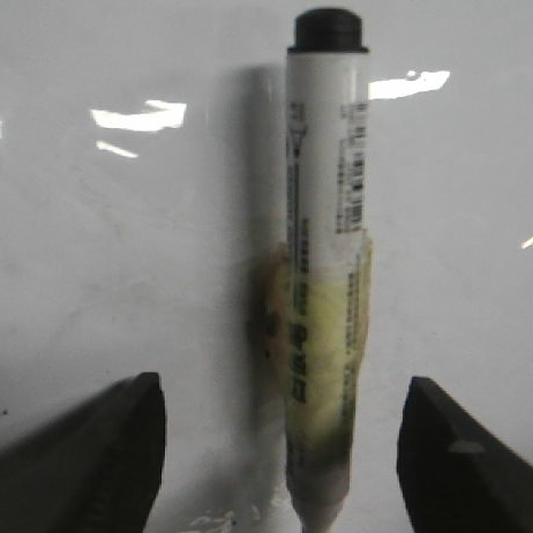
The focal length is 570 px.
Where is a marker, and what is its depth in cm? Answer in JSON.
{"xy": [329, 248], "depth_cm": 11.0}
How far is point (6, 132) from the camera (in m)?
0.11
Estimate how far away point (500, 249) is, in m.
0.18
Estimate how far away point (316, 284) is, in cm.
11.2
